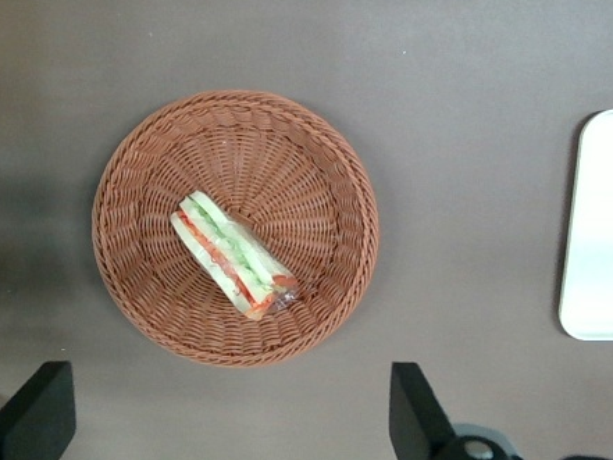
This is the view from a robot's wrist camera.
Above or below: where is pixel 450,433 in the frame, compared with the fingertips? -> Below.
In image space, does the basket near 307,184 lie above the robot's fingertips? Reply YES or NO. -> YES.
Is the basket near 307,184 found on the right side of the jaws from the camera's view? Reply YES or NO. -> YES.
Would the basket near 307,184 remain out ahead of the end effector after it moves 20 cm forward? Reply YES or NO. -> YES.
